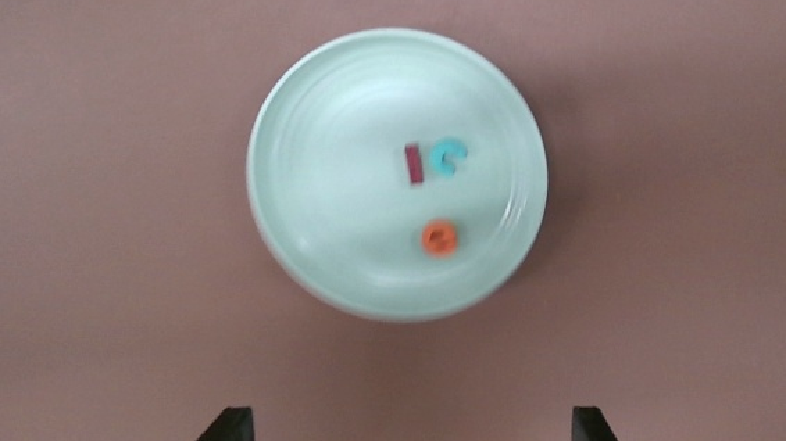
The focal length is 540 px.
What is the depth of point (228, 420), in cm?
13.8
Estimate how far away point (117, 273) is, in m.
0.41
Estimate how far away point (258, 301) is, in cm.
41.1
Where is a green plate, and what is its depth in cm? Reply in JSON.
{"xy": [378, 111], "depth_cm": 35.7}
